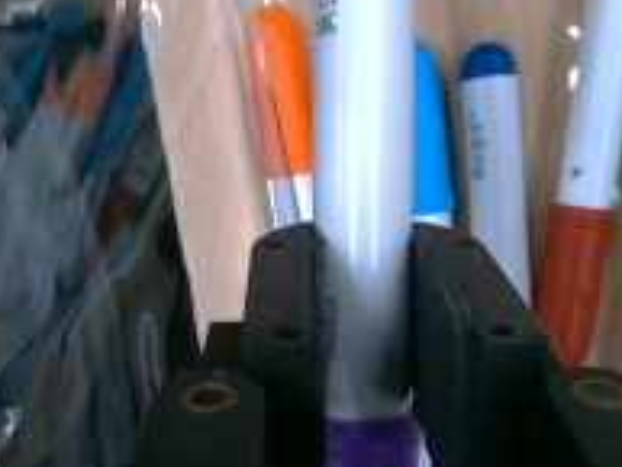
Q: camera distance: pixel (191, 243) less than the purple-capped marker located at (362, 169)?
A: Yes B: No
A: B
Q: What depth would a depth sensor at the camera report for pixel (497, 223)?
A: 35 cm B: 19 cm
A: B
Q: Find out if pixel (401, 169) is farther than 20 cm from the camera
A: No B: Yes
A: A
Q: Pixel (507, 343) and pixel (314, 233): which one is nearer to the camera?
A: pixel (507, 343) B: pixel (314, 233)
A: A
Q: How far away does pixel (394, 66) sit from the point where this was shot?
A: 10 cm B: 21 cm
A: A
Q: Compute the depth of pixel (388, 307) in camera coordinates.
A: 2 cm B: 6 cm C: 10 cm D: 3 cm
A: C
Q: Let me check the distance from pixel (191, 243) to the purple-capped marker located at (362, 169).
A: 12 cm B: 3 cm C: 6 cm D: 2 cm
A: A
